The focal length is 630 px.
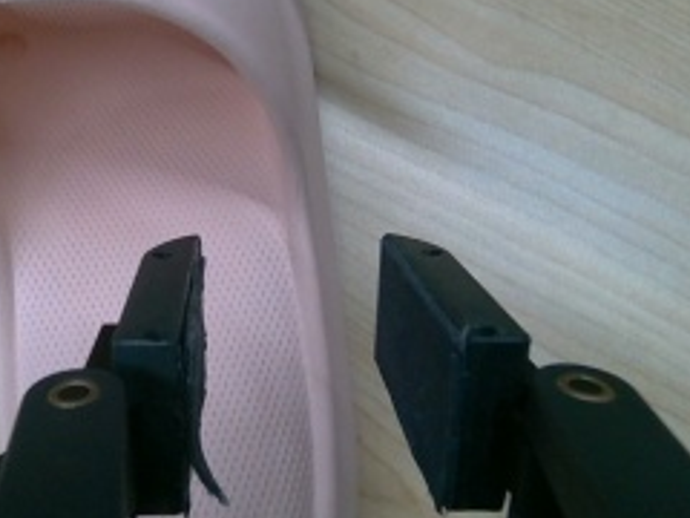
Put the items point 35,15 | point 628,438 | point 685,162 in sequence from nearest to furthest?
point 628,438, point 35,15, point 685,162

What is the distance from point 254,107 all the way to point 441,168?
6.0 cm

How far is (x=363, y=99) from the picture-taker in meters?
0.193

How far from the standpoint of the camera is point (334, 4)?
0.199m

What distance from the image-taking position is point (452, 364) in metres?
0.077

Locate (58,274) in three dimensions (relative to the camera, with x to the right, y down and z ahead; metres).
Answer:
(-0.071, 0.004, 0.146)

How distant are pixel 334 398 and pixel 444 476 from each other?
0.234ft

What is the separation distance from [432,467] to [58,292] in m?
0.103

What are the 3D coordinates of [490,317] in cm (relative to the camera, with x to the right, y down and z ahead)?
(1.7, 0.7, 7.9)

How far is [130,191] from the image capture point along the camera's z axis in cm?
15.6

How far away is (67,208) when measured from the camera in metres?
0.151

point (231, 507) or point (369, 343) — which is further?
point (369, 343)

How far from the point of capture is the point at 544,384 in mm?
75

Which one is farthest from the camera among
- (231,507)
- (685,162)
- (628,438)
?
(685,162)

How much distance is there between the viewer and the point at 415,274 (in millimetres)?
92

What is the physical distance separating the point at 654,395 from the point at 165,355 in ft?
0.510

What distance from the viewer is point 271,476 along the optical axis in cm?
14.1

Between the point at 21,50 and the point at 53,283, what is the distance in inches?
2.93

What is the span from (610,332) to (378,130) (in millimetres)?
86

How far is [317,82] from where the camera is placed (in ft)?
0.634

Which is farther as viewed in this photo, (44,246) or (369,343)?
(369,343)

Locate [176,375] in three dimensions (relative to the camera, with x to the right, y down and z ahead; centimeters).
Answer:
(-2.0, 1.4, 7.1)

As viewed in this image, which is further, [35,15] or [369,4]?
[369,4]
